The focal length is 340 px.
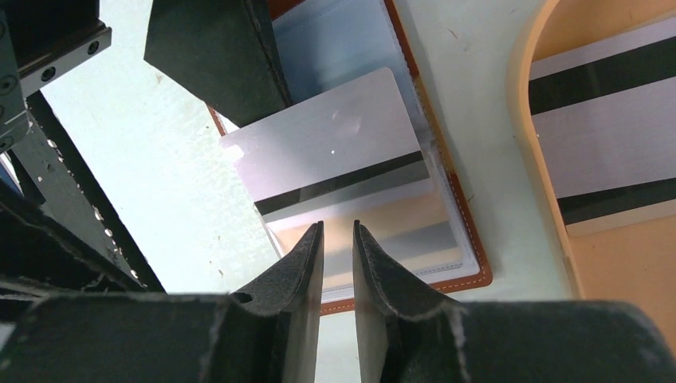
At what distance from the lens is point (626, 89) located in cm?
11.8

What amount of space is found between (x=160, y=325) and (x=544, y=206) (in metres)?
0.13

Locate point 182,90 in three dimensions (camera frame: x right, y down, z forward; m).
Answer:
(-0.084, -0.053, 0.181)

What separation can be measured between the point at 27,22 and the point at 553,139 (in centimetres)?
18.4

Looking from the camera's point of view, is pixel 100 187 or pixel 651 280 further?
pixel 100 187

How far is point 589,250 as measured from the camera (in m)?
0.14

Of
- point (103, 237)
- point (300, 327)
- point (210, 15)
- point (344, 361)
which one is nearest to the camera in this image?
point (300, 327)

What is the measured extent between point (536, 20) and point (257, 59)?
93 millimetres

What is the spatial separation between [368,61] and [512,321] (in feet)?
0.42

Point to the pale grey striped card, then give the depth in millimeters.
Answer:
(335, 152), 149 millimeters

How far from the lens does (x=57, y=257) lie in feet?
0.22

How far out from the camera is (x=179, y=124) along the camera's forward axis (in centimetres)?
18.8

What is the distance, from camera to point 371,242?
4.69 inches

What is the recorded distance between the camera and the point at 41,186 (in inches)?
9.37

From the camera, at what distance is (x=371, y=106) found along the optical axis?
0.14 meters

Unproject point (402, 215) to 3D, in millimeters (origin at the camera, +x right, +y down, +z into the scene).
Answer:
(27, 10, 153)

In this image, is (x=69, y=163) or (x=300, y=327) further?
(x=69, y=163)

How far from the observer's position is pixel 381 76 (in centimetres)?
13.2
